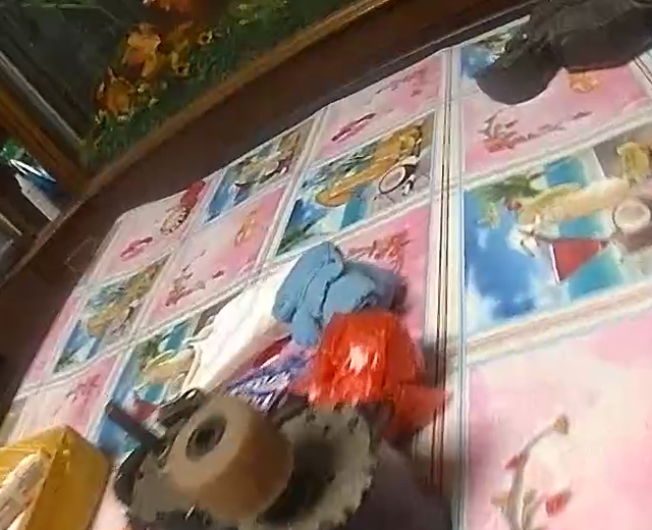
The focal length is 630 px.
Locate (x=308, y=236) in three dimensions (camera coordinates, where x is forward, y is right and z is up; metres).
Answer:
(0.453, -0.013, 0.020)

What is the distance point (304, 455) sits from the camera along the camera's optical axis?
19.7 cm

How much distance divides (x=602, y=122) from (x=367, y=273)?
0.18m

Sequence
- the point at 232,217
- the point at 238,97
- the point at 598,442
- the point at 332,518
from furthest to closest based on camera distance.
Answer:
the point at 238,97 > the point at 232,217 > the point at 598,442 > the point at 332,518

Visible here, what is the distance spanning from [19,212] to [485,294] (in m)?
1.71

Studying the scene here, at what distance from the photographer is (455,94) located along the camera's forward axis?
19.90 inches

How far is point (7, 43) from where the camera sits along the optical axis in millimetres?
1451

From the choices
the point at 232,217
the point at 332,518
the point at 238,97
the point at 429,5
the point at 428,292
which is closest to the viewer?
the point at 332,518

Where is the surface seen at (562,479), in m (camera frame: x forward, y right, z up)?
(0.192, 0.080, -0.070)

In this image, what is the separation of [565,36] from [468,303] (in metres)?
0.24

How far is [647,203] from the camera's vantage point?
0.27 m

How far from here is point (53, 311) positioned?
5.495 ft

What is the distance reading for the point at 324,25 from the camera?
1267 mm

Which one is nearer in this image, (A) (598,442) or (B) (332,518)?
(B) (332,518)

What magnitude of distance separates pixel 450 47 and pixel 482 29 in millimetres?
41

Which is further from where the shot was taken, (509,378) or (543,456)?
(509,378)

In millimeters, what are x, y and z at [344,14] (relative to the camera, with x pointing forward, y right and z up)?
(1245, 29, 529)

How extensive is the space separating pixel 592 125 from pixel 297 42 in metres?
1.04

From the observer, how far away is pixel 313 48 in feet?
4.24

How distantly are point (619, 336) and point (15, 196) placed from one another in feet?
5.88

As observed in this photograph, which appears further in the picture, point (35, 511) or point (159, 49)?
point (159, 49)

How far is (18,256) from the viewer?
1.65 m

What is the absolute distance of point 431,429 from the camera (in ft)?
0.81
